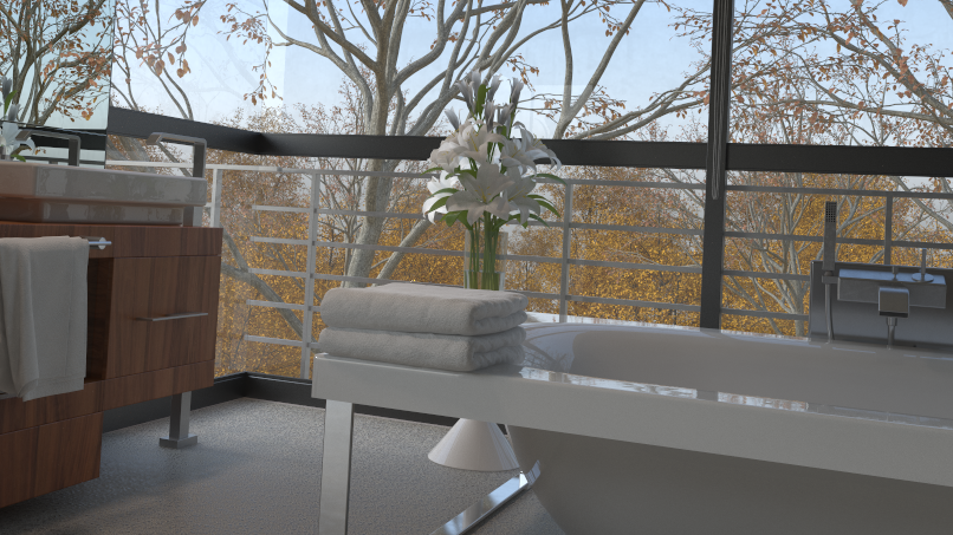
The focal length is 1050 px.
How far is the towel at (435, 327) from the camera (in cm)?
204.9
